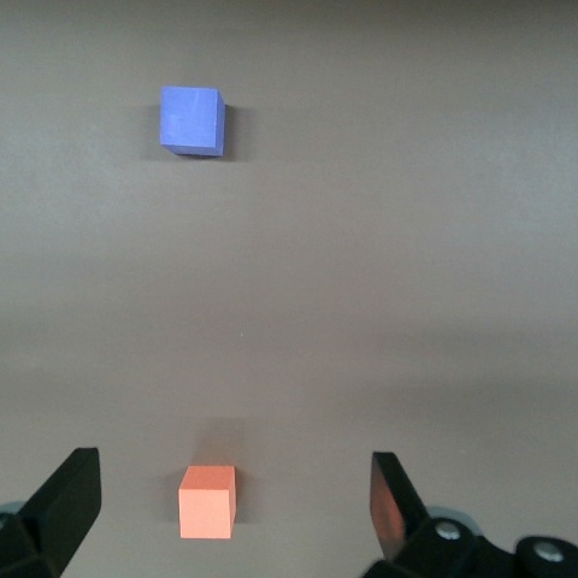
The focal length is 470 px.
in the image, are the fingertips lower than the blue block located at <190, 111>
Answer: yes
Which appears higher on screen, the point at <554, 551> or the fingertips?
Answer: the fingertips
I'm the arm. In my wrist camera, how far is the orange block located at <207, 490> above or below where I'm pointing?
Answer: down 8.6 inches
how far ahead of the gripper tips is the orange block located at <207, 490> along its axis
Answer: 14.1 inches
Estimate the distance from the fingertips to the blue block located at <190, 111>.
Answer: 16.2 inches
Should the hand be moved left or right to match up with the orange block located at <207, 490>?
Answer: left
